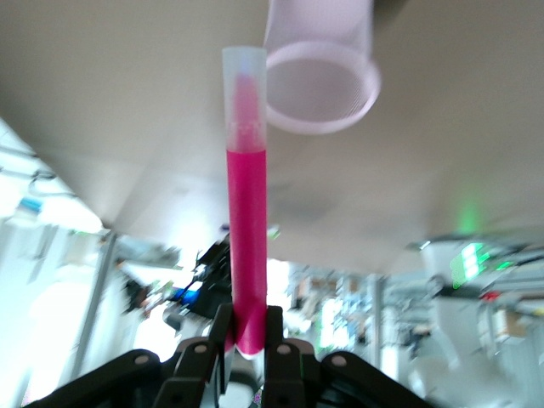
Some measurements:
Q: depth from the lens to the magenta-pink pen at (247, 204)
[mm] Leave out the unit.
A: 124
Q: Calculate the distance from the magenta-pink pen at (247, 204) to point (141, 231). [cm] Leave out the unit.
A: 113.9
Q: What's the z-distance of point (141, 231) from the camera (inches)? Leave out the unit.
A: 45.7
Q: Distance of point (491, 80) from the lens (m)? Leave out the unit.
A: 0.326
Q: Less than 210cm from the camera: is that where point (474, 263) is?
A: Yes.
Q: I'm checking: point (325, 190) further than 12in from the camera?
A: Yes.
